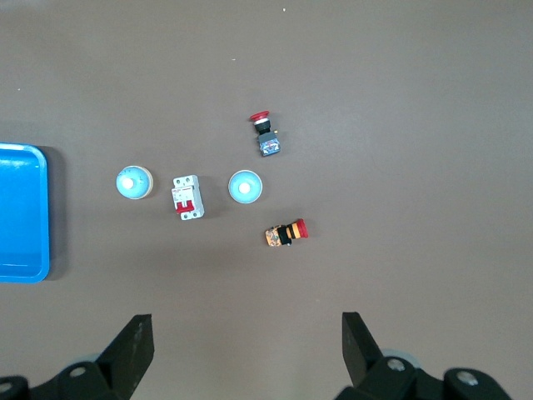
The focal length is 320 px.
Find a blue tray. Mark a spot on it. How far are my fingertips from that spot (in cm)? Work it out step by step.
Where the fingertips would meet: pixel (247, 318), depth ≈ 16.4 cm
Blue tray: pixel (25, 246), depth ≈ 63.2 cm
Ahead = object depth − fingertip depth = 63.2 − 16.4 = 46.8 cm
Right of the fingertips ≈ -47.1 cm
Down from the fingertips ≈ 2.9 cm
Total distance = √(ahead² + right² + down²) = √(46.8² + (-47.1)² + 2.9²) = 66.5 cm
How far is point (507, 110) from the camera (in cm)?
60.9
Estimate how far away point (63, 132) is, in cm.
60.9
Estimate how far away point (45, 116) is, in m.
0.605
